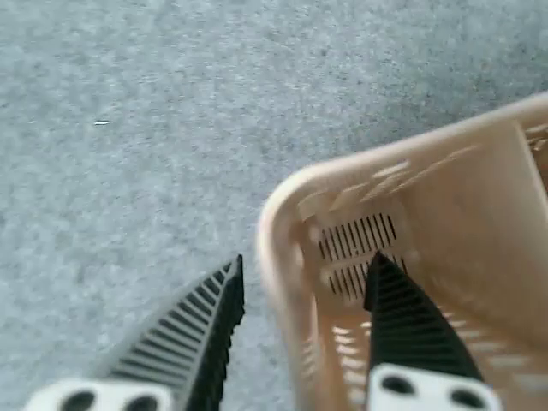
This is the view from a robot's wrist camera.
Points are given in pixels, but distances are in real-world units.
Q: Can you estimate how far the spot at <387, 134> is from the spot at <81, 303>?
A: 9.0 inches
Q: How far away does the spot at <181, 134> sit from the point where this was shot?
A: 10.1 inches
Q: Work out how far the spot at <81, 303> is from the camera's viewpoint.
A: 10.2 inches
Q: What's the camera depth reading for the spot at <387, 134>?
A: 9.6 inches
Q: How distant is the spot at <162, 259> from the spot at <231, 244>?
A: 1.8 inches
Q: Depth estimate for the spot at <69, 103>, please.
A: 10.3 inches
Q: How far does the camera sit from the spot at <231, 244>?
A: 9.9 inches
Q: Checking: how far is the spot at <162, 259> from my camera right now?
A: 10.0 inches
